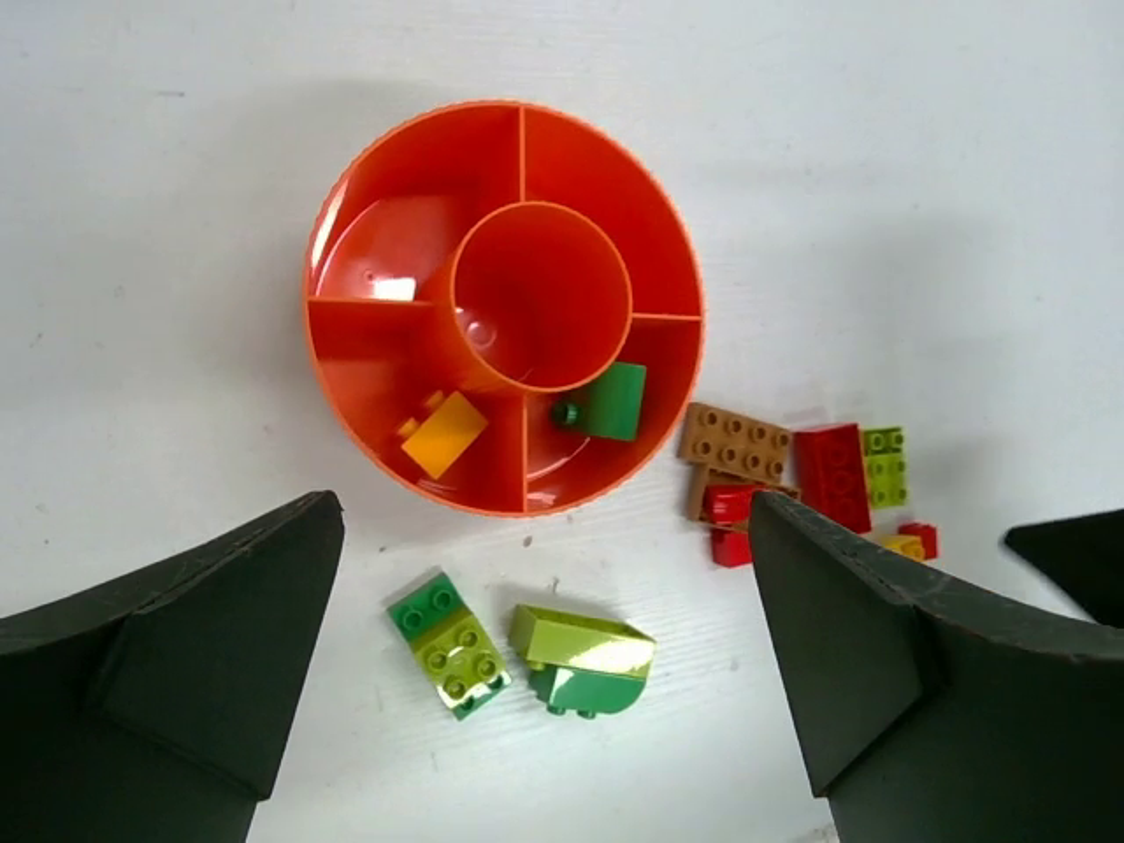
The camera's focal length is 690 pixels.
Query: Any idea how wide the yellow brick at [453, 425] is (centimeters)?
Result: 1.8
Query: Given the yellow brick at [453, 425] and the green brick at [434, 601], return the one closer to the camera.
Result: yellow brick
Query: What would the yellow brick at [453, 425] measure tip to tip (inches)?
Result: 1.2
